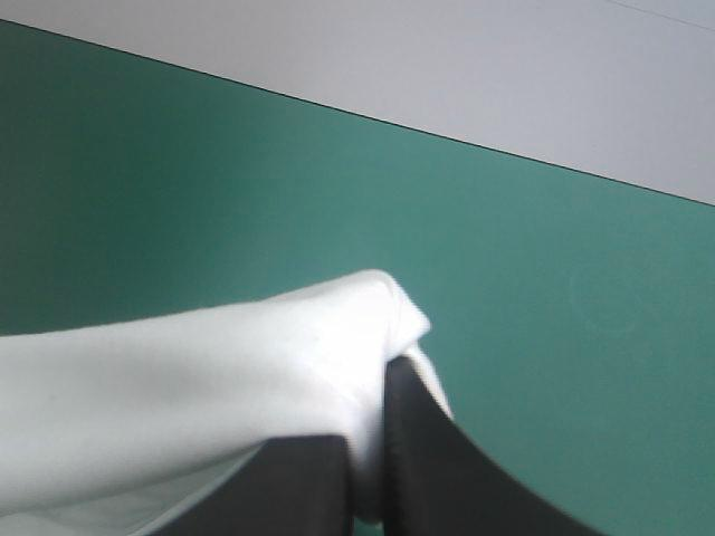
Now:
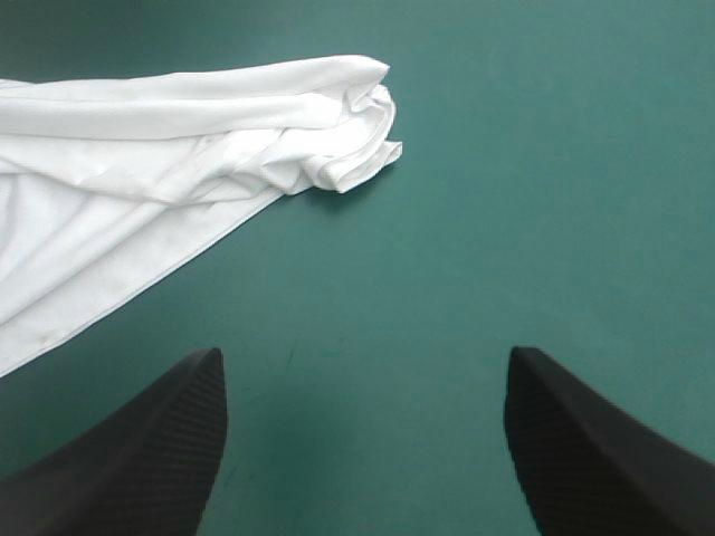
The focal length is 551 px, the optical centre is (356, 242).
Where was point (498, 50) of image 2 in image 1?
[577, 280]
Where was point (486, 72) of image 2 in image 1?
[565, 302]
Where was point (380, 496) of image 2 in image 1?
out of view
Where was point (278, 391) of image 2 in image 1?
out of view
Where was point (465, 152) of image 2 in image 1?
[548, 395]
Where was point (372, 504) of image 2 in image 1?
out of view
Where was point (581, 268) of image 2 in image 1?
out of view
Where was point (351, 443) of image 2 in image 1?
out of view
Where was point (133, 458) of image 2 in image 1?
on the gripper
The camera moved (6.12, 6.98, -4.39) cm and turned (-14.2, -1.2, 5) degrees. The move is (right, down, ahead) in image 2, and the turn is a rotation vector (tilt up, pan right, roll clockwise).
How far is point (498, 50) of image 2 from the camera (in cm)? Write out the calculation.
Match in image 1: (577, 280)
Lens distortion: small
With the camera's turn undone = (577, 280) rotated by (14.2, 1.2, -5) degrees = (591, 122)
Parallax in x = 591 - 498 = 93 px
Pixels from centre = 591 - 356 = 235 px
Depth = (focal length × move right - pixels from centre × move ahead) / parallax = (551 × 6.12 - 235 × (-4.39)) / 93 = (3372.12 - (-1031.65)) / 93 = 4403.77 / 93 = 47.4 cm
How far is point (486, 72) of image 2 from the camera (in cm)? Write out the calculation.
Match in image 1: (565, 302)
Lens distortion: small
With the camera's turn undone = (565, 302) rotated by (14.2, 1.2, -5) degrees = (579, 145)
Parallax in x = 579 - 486 = 93 px
Pixels from centre = 579 - 356 = 223 px
Depth = (focal length × move right - pixels from centre × move ahead) / parallax = (551 × 6.12 - 223 × (-4.39)) / 93 = (3372.12 - (-978.97)) / 93 = 4351.09 / 93 = 46.8 cm
